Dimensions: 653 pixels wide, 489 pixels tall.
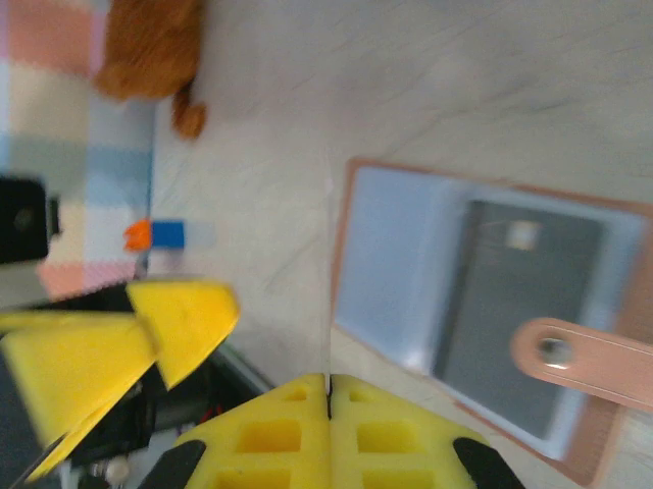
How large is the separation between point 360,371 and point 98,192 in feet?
1.683

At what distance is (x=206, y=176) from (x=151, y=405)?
22.5cm

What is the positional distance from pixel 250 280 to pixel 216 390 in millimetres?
117

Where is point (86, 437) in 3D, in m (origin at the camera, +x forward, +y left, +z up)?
(0.283, 0.168, -0.137)

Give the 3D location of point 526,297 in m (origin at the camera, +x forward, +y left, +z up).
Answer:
(0.156, -0.080, -0.020)

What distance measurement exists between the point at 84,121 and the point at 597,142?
608 mm

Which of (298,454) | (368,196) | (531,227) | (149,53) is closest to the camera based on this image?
(298,454)

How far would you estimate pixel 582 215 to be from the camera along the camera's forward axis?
0.464ft

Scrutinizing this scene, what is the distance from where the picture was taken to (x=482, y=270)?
0.170 metres

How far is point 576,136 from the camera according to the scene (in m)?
0.150

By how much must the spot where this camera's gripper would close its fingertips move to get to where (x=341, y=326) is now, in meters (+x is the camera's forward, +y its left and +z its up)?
(0.144, -0.010, -0.013)

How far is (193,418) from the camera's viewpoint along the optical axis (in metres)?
0.369

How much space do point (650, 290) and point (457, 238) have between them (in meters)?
0.070

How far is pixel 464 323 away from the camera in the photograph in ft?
0.577

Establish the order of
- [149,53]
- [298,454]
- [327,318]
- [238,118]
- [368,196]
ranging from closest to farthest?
[298,454] < [368,196] < [327,318] < [238,118] < [149,53]

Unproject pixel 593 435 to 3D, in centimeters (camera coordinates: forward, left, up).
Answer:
(14.1, -9.7, -6.8)

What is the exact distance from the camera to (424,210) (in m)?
0.189

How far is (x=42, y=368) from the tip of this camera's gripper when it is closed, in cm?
8.4

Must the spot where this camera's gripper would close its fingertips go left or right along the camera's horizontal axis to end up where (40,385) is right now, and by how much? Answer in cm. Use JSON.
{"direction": "left", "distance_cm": 8.2}

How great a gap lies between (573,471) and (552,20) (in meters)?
0.172

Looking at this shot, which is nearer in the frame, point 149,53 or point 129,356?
point 129,356

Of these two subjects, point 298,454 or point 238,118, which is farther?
point 238,118

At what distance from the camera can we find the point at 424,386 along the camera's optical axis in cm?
20.5

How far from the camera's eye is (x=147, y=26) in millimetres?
386

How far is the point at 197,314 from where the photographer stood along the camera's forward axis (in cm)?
16.2

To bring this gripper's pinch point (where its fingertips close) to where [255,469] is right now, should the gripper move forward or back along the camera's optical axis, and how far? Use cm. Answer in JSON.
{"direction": "back", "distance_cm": 3.6}

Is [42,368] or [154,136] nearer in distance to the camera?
[42,368]
